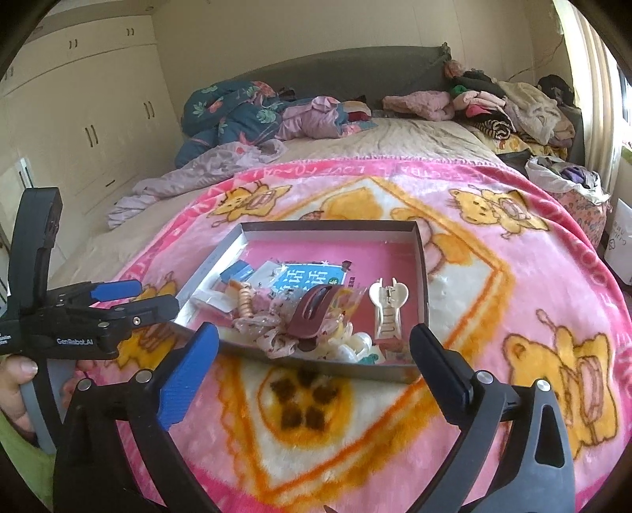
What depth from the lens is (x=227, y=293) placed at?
306 mm

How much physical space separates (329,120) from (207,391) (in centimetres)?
119.0

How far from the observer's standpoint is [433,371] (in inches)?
3.29

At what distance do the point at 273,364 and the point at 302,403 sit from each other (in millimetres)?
53

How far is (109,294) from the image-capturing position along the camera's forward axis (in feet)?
0.571

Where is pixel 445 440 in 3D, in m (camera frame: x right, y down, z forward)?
(0.112, 0.154, 0.139)

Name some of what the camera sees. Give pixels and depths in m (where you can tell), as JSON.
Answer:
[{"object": "dotted scrunchie", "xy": [273, 336], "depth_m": 0.214}, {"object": "pink cartoon blanket", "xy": [494, 316], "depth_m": 0.217}, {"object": "maroon hair clip", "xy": [312, 312], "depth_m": 0.230}, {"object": "shallow box", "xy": [328, 226], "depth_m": 0.381}, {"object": "coiled hair tie", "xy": [245, 302]}, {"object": "blue packet", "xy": [308, 278], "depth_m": 0.326}]

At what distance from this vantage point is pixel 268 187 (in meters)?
0.636

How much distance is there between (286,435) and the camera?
179 mm

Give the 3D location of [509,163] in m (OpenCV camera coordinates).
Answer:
(1.151, -0.560, 0.991)

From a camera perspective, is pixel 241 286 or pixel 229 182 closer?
pixel 241 286

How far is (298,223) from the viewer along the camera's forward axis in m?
0.396

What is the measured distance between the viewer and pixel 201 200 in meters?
0.643

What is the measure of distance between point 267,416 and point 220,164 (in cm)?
99.9

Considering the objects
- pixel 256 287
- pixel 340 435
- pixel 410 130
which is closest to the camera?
pixel 340 435

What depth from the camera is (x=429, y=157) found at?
68.6 centimetres

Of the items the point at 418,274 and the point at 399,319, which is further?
the point at 418,274

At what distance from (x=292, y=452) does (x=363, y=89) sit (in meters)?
2.083
